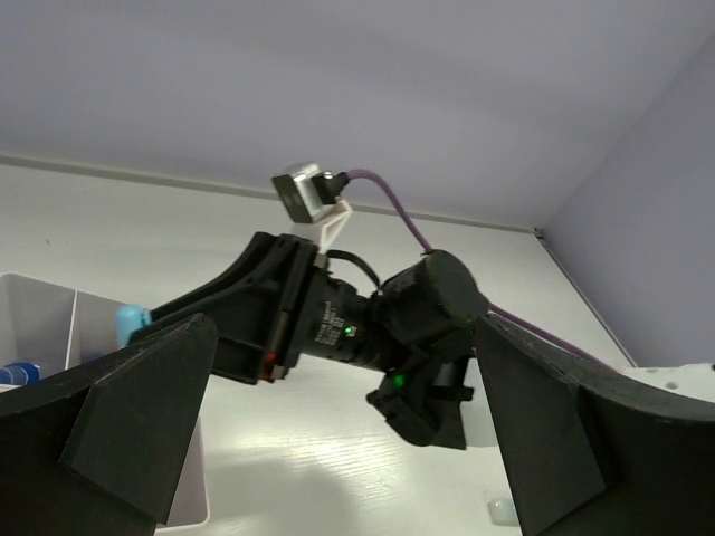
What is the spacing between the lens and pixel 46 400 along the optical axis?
0.250ft

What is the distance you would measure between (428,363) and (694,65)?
2.814 feet

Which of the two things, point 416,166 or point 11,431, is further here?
point 416,166

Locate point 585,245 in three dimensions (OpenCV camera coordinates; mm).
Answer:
(504, -66, 971)

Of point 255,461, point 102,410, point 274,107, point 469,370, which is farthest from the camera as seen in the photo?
point 274,107

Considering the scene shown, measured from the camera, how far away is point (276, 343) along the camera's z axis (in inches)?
11.20

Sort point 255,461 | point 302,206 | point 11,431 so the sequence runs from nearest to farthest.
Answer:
1. point 11,431
2. point 302,206
3. point 255,461

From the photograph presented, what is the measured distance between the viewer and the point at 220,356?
27.5cm

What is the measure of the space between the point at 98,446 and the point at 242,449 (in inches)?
15.03

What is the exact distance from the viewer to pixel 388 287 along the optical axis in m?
0.320

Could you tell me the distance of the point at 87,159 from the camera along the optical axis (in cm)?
63.3

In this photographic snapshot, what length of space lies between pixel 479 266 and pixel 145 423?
780mm

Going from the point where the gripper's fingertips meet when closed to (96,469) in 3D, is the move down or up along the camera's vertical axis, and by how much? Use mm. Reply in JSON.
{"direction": "down", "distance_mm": 22}

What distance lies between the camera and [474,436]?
13.10 inches

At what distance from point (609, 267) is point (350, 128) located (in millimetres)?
623

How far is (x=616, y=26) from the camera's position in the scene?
70.5 cm

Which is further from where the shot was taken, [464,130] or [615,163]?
[615,163]

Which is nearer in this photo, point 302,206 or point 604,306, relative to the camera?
point 302,206

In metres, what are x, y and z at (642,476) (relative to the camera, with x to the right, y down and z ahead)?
(0.040, 0.029, 0.062)

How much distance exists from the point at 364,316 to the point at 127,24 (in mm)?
480

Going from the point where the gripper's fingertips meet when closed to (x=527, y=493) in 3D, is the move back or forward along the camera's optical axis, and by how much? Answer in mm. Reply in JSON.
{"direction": "back", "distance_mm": 44}

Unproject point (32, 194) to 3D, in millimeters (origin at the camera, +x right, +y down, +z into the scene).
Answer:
(-413, -100, 544)

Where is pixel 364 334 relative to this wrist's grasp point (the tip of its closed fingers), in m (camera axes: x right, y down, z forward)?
(0.009, 0.029, 0.180)

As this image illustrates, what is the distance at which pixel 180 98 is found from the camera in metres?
0.606

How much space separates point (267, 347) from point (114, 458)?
0.188 metres

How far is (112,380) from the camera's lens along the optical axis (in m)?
0.090

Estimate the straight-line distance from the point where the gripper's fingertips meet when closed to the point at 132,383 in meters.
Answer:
0.070
